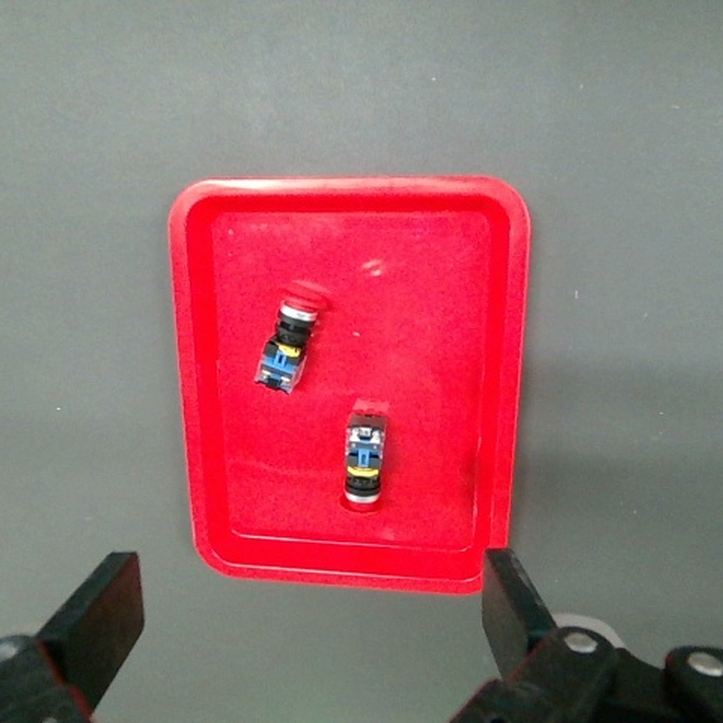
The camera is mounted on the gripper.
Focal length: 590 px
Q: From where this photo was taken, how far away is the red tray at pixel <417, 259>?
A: approx. 44.5 cm
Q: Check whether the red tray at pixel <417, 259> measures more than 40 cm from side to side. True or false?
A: false
